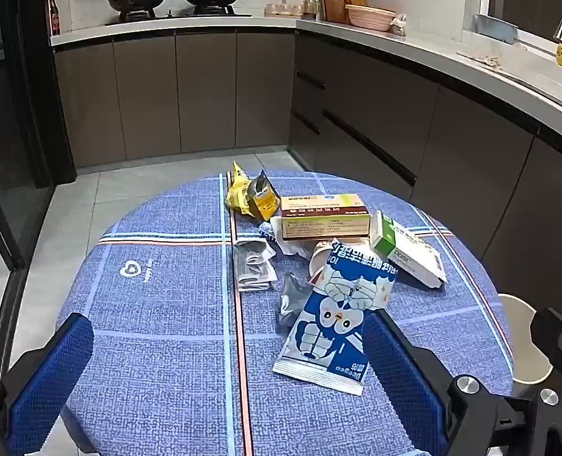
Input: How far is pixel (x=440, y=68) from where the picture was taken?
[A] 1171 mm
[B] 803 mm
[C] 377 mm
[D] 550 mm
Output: [B]
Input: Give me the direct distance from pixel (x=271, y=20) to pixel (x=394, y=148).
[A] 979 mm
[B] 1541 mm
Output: [A]
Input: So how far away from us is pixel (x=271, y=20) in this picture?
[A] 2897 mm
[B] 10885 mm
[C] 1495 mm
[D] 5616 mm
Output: [C]
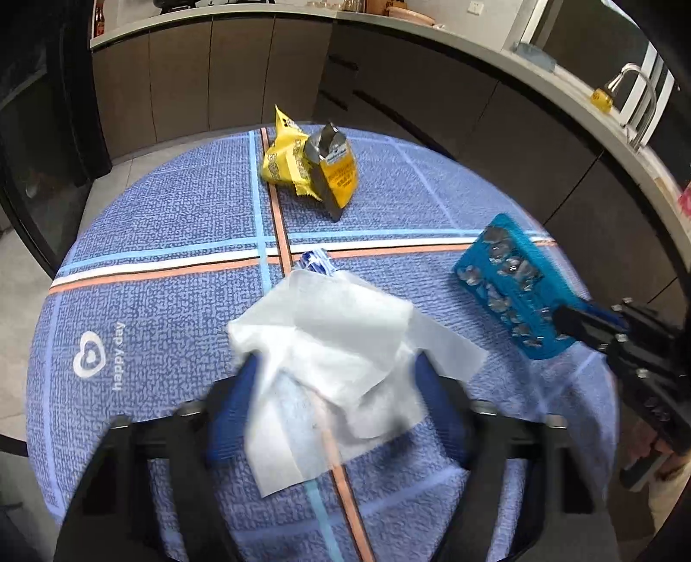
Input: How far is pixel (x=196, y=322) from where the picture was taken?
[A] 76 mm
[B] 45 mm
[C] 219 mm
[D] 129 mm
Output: [D]
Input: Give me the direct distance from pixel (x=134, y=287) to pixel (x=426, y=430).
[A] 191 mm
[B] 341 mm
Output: [A]
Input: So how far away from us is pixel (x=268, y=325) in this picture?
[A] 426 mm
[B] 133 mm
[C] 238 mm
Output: [B]
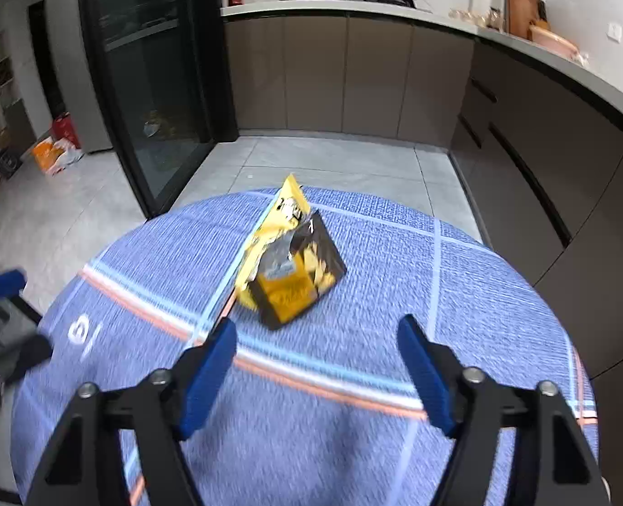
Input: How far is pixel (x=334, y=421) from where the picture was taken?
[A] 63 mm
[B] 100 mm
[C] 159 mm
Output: [C]
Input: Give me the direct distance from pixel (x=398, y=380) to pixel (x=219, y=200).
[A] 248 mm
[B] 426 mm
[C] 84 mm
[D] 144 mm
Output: [A]
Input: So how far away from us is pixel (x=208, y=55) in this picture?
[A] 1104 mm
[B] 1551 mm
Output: [A]
